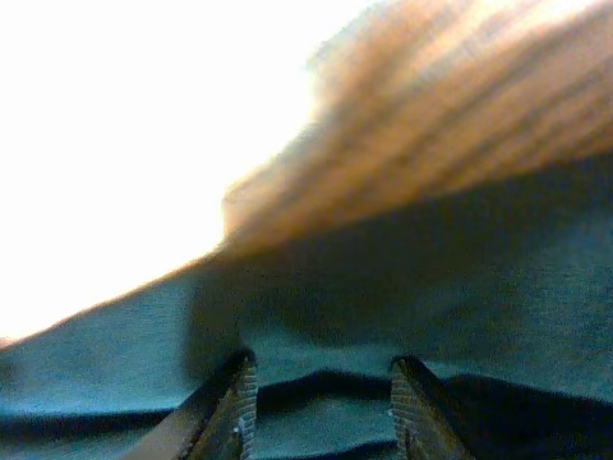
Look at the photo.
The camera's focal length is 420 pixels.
- Between pixel (88,26) and pixel (9,234), what's closest to the camera?
- pixel (88,26)
- please estimate depth for pixel (33,86)
- around 3.6 inches
- Which is further into the scene, pixel (276,346) or pixel (213,60)?
- pixel (276,346)
- Determine whether pixel (611,322) is located at a distance greater than 2.5 inches from the camera.
- yes
- Report the point-to-point distance between pixel (611,322) and pixel (88,26).
- around 5.3 inches
- Quick sanity check: pixel (396,280) more than 2 inches out from the camera?
- yes
